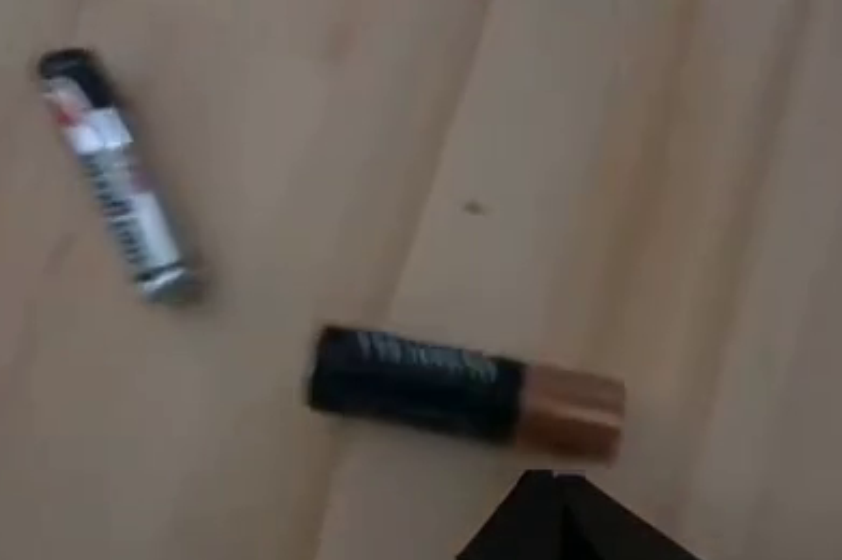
I need the width of the black-and-copper cylindrical battery at 498,399. Answer in inches.
Answer:
0.5 inches
how long the black-and-copper cylindrical battery at 498,399 is?
a. 1.0 inches
b. 3.7 inches
c. 0.5 inches
d. 1.9 inches
Answer:
d.
